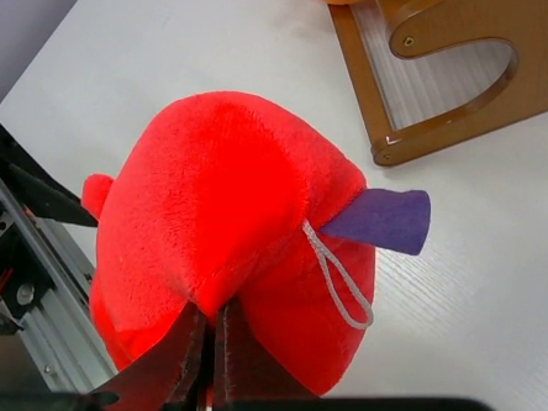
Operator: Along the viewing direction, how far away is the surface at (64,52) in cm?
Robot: 73.0
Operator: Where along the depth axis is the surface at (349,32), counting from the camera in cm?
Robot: 49.2
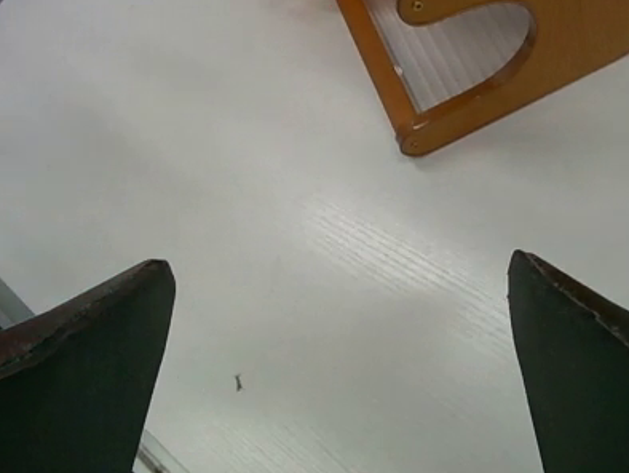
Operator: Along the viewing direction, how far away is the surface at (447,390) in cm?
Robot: 41.1
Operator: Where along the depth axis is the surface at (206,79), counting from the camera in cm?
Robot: 58.8
